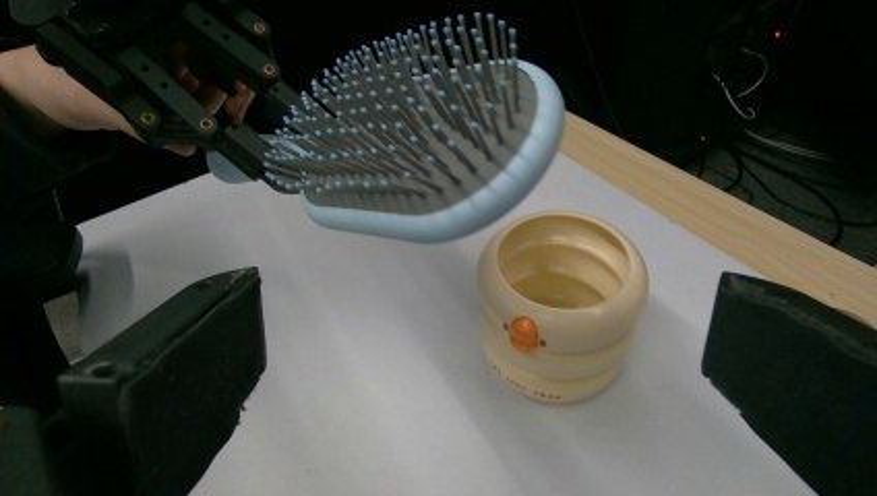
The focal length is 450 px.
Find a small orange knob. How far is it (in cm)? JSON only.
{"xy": [522, 329], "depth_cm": 24.9}
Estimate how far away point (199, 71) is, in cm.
24.4
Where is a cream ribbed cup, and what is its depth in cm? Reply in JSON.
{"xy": [561, 265], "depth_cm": 32.3}
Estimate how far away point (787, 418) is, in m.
0.073
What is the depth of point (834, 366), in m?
0.065
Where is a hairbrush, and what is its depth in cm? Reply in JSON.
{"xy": [414, 141], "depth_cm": 13.6}
